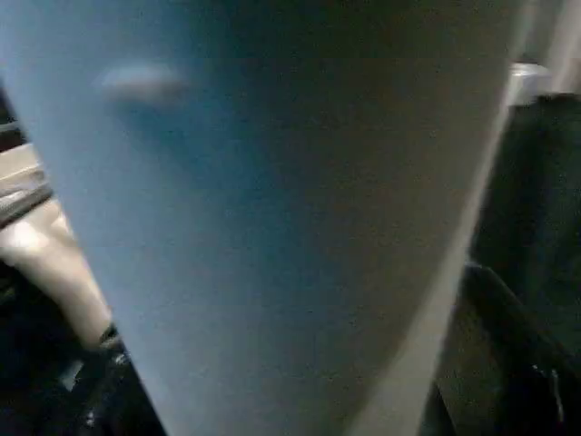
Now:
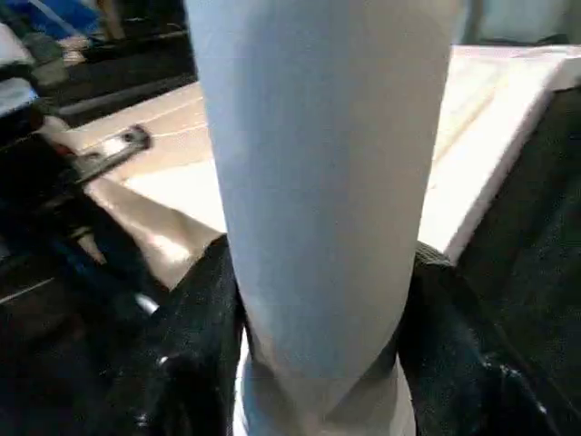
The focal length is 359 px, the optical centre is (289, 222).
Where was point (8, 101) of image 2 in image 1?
out of view
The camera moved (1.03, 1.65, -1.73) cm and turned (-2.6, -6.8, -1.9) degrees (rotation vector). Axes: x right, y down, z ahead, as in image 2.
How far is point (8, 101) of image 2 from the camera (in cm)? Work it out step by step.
In image 1: out of view, so can't triangulate
Depth ≈ 16.3 cm
